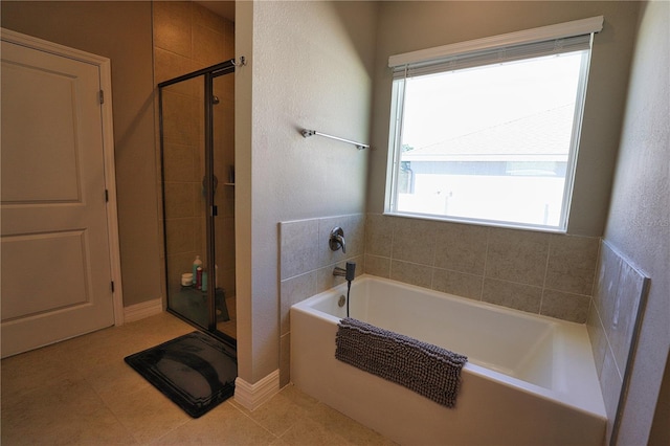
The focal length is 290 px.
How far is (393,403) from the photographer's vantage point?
138cm

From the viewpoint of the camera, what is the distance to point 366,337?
1432mm

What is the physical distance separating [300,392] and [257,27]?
193 centimetres

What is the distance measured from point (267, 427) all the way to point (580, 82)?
2.47m

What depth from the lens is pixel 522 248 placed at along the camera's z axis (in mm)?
1789

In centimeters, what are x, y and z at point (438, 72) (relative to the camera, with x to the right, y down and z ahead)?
(71, -104, 202)

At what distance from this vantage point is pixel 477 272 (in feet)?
6.35

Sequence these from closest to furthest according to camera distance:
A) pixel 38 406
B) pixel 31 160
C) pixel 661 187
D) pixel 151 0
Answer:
pixel 661 187 < pixel 38 406 < pixel 31 160 < pixel 151 0

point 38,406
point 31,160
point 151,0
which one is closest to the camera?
point 38,406

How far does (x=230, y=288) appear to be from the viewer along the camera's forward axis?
7.84ft

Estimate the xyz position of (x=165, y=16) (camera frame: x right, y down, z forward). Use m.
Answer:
(-1.35, -1.65, 2.33)

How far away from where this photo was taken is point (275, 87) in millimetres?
1457

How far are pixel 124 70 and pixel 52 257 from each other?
55.4 inches

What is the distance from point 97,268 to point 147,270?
0.34m

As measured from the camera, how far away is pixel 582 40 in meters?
1.58

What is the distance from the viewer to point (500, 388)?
1.13 meters

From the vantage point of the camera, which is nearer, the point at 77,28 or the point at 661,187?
the point at 661,187

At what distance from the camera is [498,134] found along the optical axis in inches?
73.9

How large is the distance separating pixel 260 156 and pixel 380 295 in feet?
4.63

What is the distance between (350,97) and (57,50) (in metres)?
1.88

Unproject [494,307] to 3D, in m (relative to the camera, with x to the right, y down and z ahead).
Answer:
(1.02, 0.54, 1.87)

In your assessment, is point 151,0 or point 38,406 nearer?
point 38,406

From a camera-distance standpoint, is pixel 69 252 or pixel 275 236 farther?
pixel 69 252
